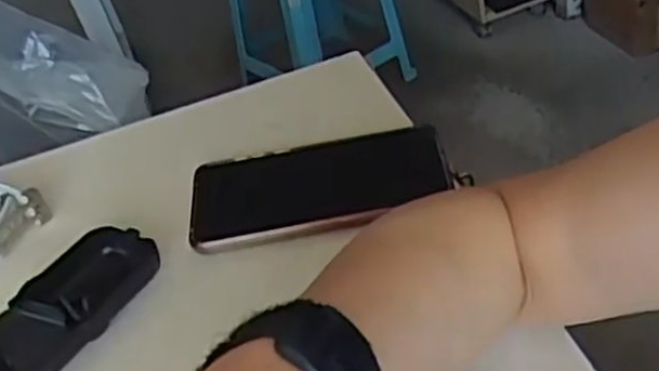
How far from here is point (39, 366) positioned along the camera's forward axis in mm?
447

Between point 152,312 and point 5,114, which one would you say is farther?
point 5,114

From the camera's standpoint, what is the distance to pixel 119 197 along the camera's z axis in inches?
22.35

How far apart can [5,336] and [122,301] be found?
0.061 m

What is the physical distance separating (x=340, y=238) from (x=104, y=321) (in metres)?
0.140

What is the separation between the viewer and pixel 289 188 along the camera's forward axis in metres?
0.549

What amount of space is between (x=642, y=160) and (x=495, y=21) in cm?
174.6

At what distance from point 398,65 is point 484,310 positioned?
161.8cm

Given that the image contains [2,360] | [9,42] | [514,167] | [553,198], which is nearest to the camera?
[553,198]

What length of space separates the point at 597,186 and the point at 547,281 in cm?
4.9

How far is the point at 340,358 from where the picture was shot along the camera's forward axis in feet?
0.739

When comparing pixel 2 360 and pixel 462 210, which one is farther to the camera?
pixel 2 360

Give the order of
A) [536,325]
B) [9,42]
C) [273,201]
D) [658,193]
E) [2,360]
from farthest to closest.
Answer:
[9,42]
[273,201]
[2,360]
[536,325]
[658,193]

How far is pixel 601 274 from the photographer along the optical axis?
0.327 metres

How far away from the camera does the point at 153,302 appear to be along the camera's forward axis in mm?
478

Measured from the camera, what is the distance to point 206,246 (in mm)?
492

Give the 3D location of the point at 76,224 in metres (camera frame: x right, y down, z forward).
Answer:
(-0.169, 0.026, 0.563)

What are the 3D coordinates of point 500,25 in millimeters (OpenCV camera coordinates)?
(443, -415, 1996)

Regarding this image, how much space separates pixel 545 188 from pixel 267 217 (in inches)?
9.79

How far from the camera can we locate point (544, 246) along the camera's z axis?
337mm

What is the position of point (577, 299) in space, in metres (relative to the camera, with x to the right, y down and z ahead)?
(0.113, 0.052, 0.349)

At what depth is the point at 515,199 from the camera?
1.193ft

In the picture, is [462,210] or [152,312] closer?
[462,210]
